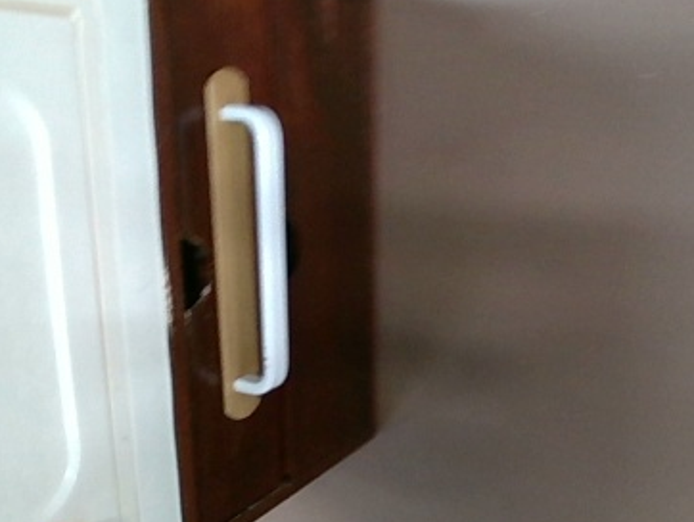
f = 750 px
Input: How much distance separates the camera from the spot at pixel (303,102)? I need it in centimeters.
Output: 48.1
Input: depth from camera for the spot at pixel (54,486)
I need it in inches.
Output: 14.5
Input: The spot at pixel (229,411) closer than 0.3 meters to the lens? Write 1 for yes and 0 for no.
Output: 0
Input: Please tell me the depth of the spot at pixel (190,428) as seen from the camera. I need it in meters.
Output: 0.436
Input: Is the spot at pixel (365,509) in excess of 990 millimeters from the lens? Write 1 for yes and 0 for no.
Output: 0
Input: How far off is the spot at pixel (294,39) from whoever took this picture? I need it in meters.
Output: 0.466
